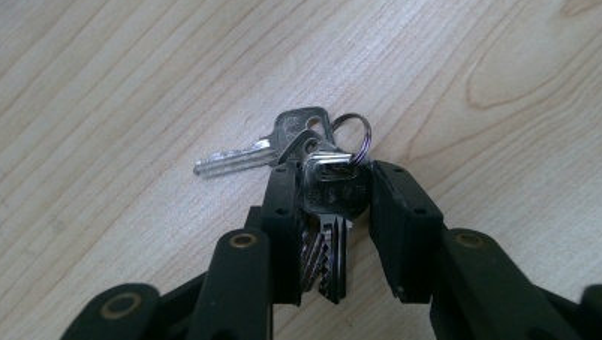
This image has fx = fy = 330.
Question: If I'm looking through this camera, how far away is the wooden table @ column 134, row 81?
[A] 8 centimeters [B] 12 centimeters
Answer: [B]

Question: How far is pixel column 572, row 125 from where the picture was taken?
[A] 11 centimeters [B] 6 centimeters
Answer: [A]

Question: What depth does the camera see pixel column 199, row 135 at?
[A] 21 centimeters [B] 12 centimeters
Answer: [B]

